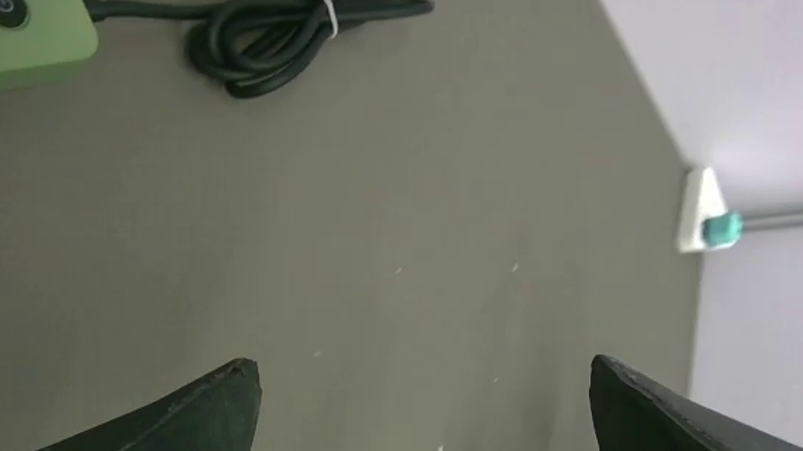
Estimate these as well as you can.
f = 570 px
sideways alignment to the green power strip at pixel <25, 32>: Left 0.16 m
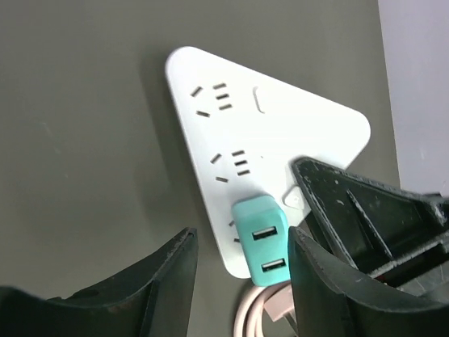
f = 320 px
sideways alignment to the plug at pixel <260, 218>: Right 0.01 m
